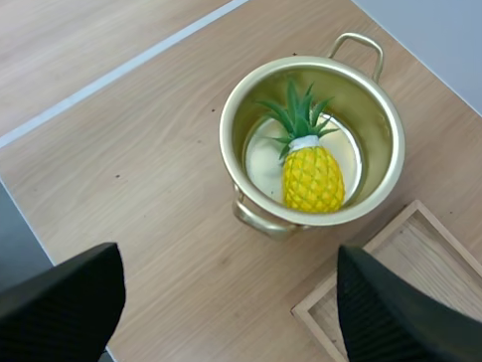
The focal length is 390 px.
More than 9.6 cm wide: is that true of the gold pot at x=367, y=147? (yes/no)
Yes.
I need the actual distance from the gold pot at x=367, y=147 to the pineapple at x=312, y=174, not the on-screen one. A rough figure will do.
Approx. 9 cm.
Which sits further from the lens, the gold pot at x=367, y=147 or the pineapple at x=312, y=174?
The gold pot.
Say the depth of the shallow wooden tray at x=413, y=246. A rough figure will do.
Approx. 38 cm.
